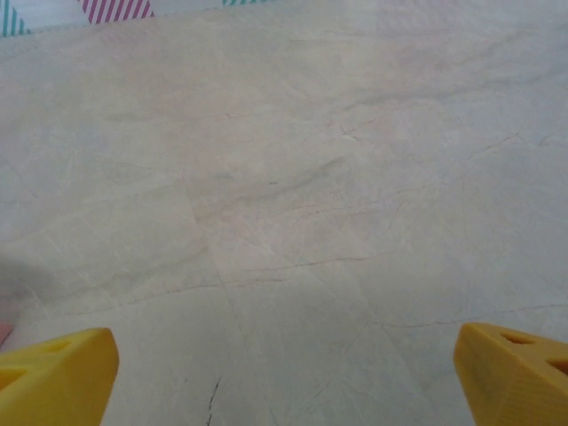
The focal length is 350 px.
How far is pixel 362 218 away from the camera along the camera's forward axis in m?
0.18

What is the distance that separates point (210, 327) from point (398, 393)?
84mm

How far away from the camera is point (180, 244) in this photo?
7.57 inches

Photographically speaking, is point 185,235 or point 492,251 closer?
point 492,251

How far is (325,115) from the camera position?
9.44 inches

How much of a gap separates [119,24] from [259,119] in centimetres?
27.3

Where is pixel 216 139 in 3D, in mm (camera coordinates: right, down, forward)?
(-44, -52, 242)

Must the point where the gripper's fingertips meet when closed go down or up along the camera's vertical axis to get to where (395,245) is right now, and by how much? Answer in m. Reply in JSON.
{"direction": "up", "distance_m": 0.020}

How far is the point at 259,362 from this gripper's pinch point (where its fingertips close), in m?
0.06

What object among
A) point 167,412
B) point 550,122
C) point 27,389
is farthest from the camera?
point 550,122

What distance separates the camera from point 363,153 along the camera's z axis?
0.697ft

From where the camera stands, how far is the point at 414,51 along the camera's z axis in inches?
10.65

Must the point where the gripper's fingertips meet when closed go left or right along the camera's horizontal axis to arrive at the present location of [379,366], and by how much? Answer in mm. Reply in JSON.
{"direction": "right", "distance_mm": 39}

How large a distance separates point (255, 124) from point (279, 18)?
0.16 meters

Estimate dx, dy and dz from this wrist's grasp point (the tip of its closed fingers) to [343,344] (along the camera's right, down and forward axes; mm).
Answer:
(25, 20, 54)

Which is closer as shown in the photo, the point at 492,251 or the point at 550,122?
the point at 492,251

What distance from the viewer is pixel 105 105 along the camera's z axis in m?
0.29

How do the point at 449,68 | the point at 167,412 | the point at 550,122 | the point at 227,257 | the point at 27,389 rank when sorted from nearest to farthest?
the point at 27,389
the point at 167,412
the point at 227,257
the point at 550,122
the point at 449,68

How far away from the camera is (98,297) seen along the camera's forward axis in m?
0.18

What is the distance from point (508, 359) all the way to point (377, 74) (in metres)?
0.23

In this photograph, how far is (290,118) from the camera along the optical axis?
24.4cm

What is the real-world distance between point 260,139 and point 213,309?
0.12m

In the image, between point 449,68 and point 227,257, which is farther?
point 449,68

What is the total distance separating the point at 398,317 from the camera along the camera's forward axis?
0.15 meters

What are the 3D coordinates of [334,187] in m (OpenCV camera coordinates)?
(0.031, -0.015, 0.200)

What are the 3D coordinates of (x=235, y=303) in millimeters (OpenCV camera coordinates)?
(-21, 42, 166)

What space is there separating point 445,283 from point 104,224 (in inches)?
7.53
